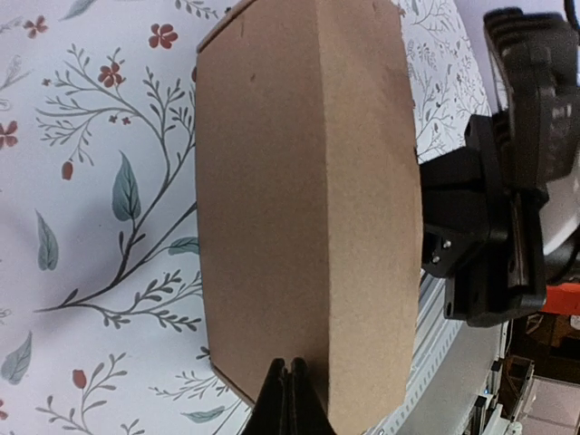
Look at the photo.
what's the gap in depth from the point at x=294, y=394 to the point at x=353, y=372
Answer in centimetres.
2.0
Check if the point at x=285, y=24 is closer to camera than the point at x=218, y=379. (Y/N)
Y
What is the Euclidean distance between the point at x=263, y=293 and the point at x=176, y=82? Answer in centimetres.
11.4
